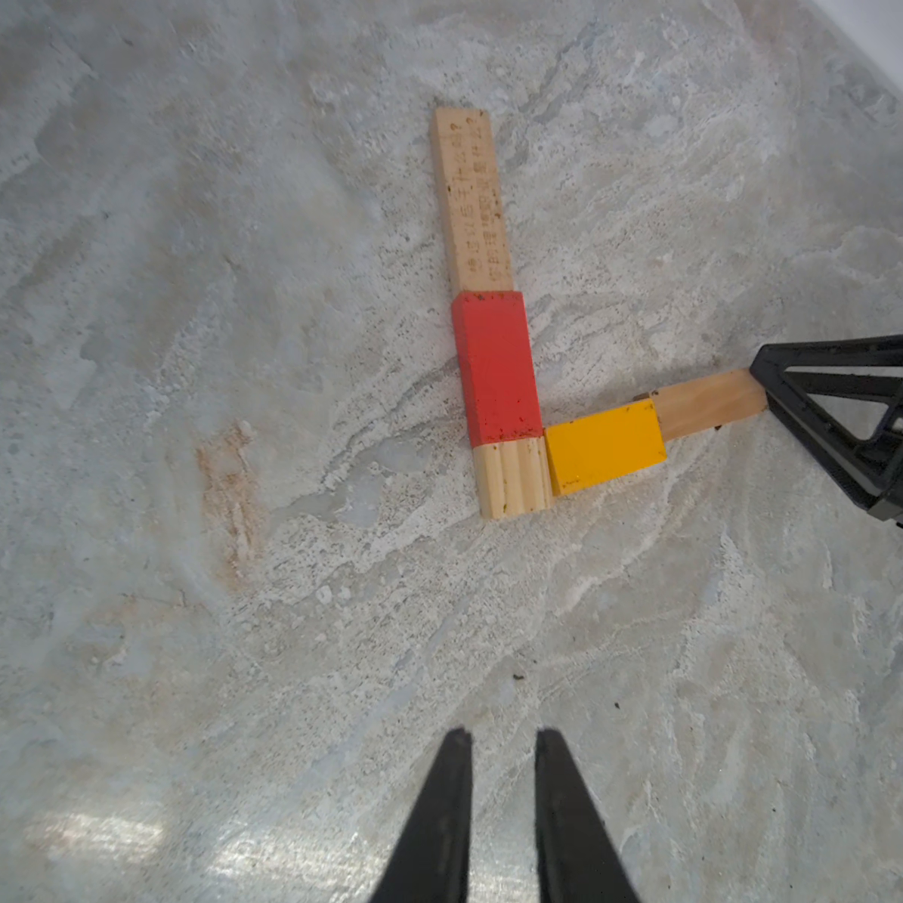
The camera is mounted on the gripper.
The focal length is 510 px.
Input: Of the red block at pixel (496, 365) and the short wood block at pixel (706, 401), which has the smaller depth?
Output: The red block is closer to the camera.
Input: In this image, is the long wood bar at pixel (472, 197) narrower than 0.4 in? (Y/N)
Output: N.
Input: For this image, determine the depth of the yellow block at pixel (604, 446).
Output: About 23.1 cm.
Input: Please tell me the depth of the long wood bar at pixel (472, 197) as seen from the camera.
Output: The camera is 21.5 cm from the long wood bar at pixel (472, 197).
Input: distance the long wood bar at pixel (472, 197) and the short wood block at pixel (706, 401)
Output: Best guess: 14.5 cm.
